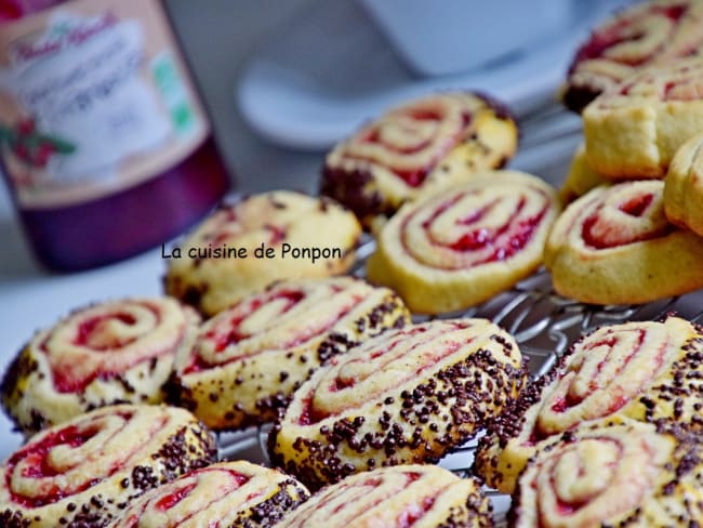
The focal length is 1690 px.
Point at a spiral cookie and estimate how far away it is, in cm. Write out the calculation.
Position in the image: (397, 399)
Opposite edges: (272, 453), (518, 350)
Size in the image = √((518 − 272)² + (453 − 350)²) = 267 px
Actual size ≈ 5.3 cm
Distance = focal length × actual size ÷ size in the image = 1690 × 5.3 ÷ 267 = 33.5 cm
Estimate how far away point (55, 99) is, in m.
0.46
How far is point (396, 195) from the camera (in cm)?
43.1
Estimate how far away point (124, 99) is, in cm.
46.6
